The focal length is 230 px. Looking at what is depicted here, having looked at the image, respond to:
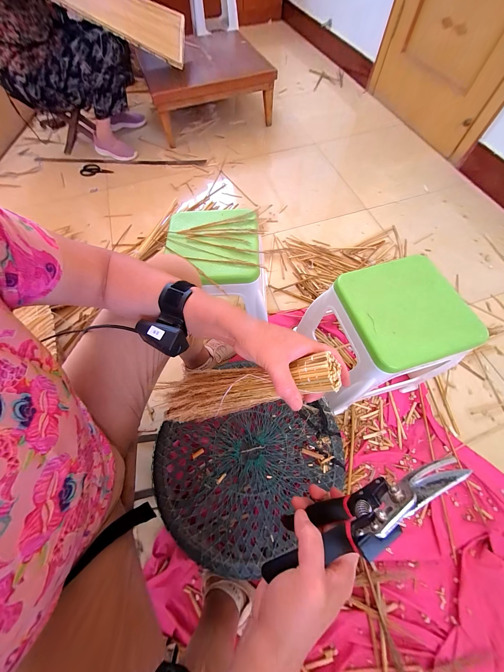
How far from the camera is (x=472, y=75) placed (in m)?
1.053

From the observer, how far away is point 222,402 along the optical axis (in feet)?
0.995

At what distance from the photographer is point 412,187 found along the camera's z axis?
3.859 feet

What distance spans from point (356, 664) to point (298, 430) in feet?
1.708

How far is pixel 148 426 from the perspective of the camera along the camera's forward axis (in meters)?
0.709

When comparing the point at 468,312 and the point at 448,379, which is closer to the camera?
the point at 468,312

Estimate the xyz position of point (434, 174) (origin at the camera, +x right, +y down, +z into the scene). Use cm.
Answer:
(99.9, -88.2, 123.9)

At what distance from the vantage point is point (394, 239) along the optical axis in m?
1.004

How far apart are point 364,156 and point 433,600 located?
80.42 inches

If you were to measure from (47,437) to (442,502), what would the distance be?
86.4cm

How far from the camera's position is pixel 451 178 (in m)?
1.198

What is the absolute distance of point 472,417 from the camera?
2.277ft

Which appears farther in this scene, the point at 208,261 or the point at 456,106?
the point at 456,106

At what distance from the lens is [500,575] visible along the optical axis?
1.729 ft

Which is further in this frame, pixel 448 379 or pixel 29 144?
pixel 29 144

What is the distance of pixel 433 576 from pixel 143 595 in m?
0.667

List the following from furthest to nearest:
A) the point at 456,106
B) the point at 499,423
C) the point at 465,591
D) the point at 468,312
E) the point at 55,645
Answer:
the point at 456,106, the point at 499,423, the point at 465,591, the point at 468,312, the point at 55,645

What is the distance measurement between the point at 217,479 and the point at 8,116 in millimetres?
2285

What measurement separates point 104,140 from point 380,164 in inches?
69.73

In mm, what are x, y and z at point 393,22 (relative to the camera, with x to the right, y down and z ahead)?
(873, -1931, 1394)

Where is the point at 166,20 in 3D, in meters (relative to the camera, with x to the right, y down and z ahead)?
(-0.445, -1.647, 1.180)

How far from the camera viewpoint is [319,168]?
124.6cm

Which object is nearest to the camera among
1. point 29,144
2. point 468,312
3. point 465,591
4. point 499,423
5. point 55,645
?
point 55,645
